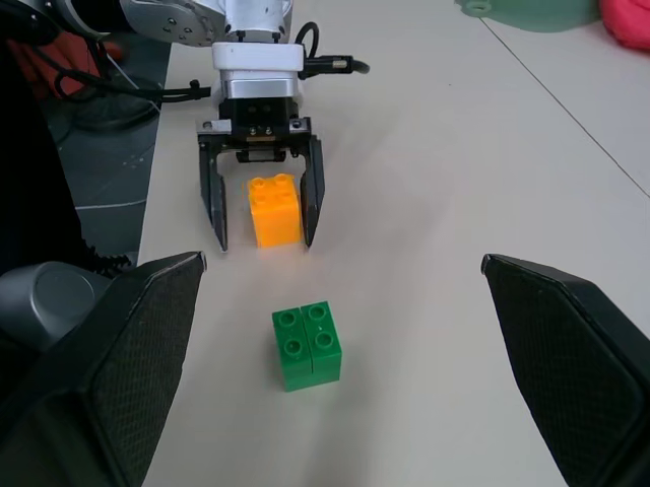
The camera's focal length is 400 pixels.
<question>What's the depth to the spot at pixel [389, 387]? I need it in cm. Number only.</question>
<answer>21.7</answer>
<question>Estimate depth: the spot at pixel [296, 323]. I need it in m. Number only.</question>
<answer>0.200</answer>
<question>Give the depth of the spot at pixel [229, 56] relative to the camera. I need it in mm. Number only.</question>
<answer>226</answer>
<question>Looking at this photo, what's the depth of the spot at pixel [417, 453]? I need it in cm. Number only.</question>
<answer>19.6</answer>
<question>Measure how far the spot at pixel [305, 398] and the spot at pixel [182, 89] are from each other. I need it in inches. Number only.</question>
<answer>12.7</answer>
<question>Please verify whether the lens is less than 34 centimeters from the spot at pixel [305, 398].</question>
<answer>Yes.</answer>
